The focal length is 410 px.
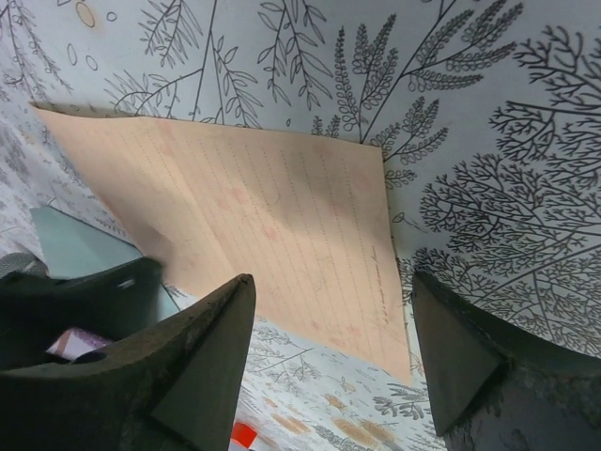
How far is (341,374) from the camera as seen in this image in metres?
0.256

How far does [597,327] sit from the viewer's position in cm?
11.5

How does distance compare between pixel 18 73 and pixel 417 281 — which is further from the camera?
pixel 18 73

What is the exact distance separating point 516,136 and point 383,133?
1.36 inches

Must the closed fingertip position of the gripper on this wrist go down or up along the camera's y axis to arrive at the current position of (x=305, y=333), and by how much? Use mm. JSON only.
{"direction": "down", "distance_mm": 43}

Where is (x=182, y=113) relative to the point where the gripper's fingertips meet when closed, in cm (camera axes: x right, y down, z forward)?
(-5.6, -6.2, 0.9)

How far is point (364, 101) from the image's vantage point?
108 mm

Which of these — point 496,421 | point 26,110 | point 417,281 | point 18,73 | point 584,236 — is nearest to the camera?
point 496,421

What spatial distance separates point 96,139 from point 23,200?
0.225 meters

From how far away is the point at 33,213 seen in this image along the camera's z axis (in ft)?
1.176

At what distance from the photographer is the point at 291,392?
0.352 meters

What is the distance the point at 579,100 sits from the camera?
0.078 meters

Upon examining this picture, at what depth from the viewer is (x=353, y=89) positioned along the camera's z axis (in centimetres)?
10.8

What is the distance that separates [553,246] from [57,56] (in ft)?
0.661

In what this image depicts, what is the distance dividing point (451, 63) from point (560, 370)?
6.6cm

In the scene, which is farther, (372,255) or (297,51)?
(372,255)

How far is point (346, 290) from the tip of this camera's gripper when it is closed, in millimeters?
35

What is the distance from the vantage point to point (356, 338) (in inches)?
8.19

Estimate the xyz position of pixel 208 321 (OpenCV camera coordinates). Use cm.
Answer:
(-2.2, 2.3, 9.9)

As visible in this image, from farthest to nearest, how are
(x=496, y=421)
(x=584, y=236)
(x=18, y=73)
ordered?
(x=18, y=73) > (x=584, y=236) > (x=496, y=421)

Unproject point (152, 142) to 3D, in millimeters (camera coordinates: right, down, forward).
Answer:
(-64, -36, 184)

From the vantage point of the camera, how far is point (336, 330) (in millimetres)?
214

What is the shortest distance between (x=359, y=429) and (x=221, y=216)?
227mm

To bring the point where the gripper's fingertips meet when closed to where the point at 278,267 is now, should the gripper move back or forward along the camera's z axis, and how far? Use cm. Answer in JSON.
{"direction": "forward", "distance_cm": 5.3}

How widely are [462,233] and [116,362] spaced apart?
0.317ft

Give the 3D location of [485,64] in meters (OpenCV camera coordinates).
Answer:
(0.040, -0.035, 0.084)

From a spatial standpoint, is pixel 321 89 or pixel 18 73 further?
pixel 18 73
